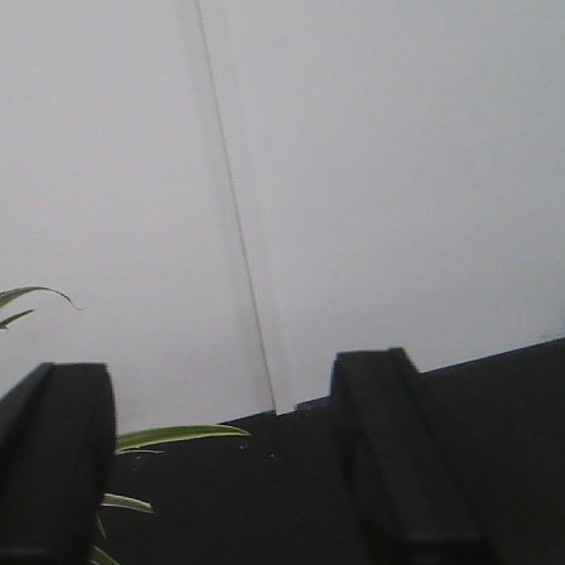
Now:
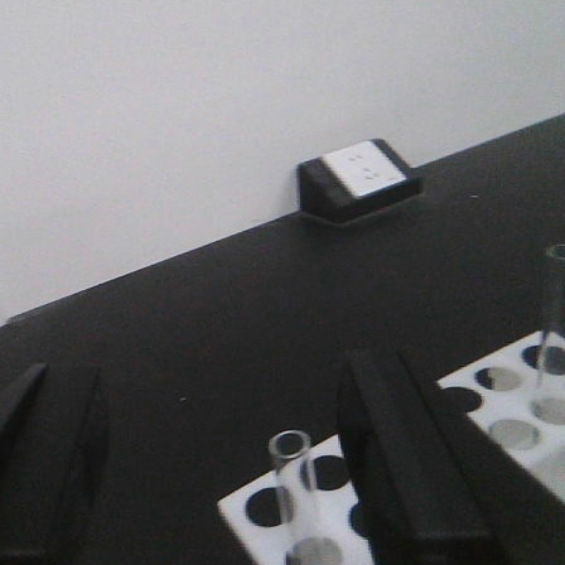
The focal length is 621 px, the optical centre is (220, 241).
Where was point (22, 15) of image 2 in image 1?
[344, 148]
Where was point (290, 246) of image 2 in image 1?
out of view
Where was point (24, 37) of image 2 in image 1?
[343, 165]
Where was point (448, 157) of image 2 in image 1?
out of view
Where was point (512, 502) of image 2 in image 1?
on the gripper
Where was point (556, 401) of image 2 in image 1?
out of view
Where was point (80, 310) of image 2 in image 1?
hidden
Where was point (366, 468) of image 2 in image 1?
on the gripper
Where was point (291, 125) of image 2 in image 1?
out of view
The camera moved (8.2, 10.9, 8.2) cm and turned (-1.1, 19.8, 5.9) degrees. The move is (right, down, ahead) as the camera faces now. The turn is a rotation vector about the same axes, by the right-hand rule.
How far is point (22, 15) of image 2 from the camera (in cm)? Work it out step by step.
Match in image 1: (344, 148)
Lens distortion: small
Without the rotation = (344, 148) rotated by (1.1, -19.8, -5.9) degrees = (117, 135)
Parallax in y = 135 - 15 = 120 px
Pixels from centre = 135 - 241 = -106 px
Depth = (focal length × move down - pixels from centre × move ahead) / parallax = (621 × 10.9 - (-106) × 8.2) / 120 = (6768.9 - (-869.2)) / 120 = 7638.1 / 120 = 63.7 cm
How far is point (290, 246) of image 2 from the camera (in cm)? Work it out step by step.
Match in image 1: out of view, so can't triangulate
Estimated depth ≈ 78.5 cm
